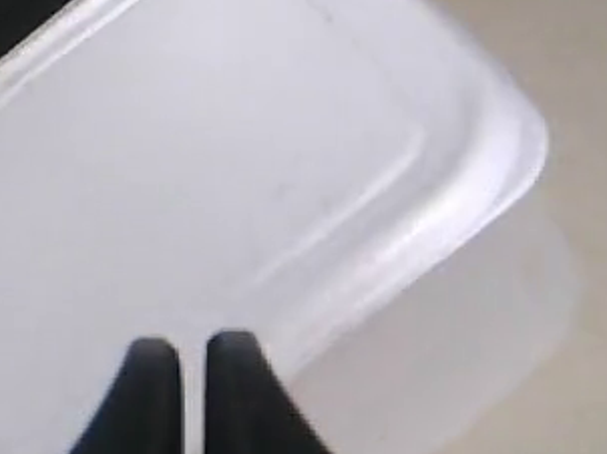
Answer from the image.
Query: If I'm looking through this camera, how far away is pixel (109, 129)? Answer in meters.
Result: 0.219 meters or so.
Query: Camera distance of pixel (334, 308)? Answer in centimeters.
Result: Approximately 16.3 centimeters.
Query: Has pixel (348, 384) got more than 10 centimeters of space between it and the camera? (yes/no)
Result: Yes
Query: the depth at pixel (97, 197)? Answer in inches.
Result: Looks like 8.2 inches.
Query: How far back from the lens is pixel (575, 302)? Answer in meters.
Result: It's roughly 0.217 meters from the lens.
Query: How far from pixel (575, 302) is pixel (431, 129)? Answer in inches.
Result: It's about 2.5 inches.
